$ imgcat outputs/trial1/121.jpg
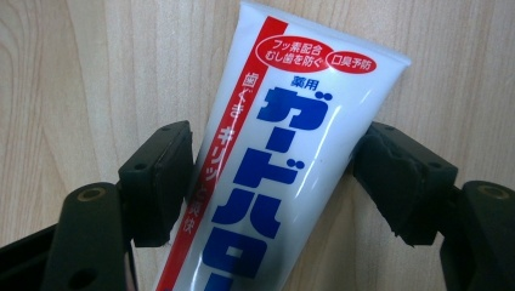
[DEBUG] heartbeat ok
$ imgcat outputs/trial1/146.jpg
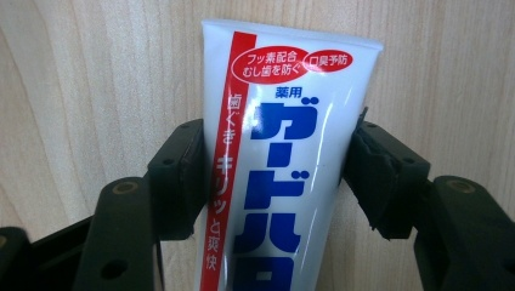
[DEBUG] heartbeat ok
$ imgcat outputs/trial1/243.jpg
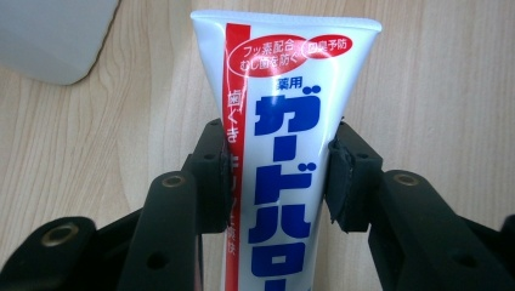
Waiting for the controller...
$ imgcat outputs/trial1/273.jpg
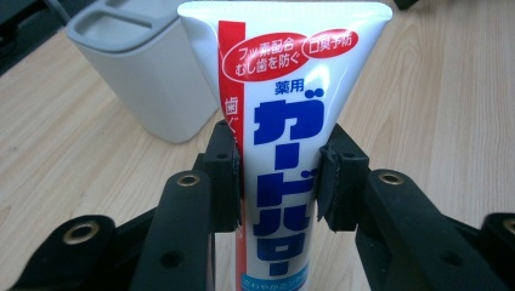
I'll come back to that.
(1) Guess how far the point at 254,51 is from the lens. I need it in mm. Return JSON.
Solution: {"value_mm": 75}
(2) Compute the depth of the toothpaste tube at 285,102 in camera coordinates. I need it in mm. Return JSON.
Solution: {"value_mm": 81}
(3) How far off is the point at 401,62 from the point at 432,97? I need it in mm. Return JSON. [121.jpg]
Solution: {"value_mm": 22}
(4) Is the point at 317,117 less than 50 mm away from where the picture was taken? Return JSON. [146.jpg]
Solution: {"value": false}
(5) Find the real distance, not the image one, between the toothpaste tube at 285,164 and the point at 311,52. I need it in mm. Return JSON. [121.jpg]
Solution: {"value_mm": 38}
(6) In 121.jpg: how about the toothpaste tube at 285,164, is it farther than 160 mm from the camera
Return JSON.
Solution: {"value": false}
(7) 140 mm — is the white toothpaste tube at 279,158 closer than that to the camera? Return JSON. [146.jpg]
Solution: {"value": true}
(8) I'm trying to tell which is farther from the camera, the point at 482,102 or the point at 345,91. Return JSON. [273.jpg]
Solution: {"value": "point at 482,102"}
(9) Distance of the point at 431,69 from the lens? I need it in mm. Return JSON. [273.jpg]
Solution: {"value_mm": 276}
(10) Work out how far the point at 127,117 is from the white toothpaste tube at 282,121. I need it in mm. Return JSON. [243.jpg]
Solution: {"value_mm": 130}
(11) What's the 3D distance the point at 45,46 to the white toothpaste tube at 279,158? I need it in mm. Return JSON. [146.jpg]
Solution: {"value_mm": 100}
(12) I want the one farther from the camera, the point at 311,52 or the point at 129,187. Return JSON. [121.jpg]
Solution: {"value": "point at 311,52"}
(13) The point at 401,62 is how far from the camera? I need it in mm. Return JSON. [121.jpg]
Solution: {"value_mm": 90}
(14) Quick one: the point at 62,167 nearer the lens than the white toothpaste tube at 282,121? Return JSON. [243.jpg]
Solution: {"value": false}
